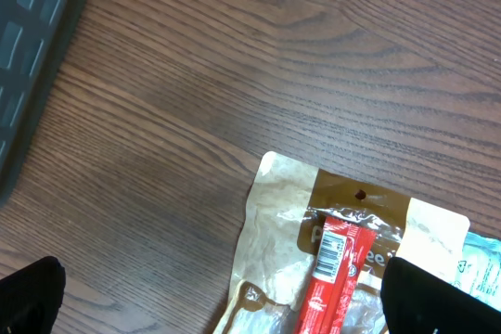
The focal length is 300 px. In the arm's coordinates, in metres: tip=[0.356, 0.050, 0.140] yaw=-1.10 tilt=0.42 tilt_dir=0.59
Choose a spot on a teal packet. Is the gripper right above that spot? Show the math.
Teal packet: at (483, 279)
Where the gripper would land: (226, 202)
Offset right in the picture ≈ 0.187 m
Offset up in the picture ≈ -0.050 m
Picture right, in the arm's axes = (cos(yaw), sin(yaw)) = (cos(-1.10), sin(-1.10)) = (0.454, -0.891)
Picture up, in the arm's axes = (-sin(yaw), cos(yaw)) = (0.891, 0.454)
Move = offset right * picture right + offset up * picture up = 0.187 * (0.454, -0.891) + (-0.050) * (0.891, 0.454) = (0.040, -0.189) m
Target = tip + move = (0.356, 0.050) + (0.040, -0.189) = (0.396, -0.139) m
Length of the move = sqrt(0.040^2 + (-0.189)^2) = 0.193 m
Lined up (within 0.02 m)? 0.193 >= 0.02, so no
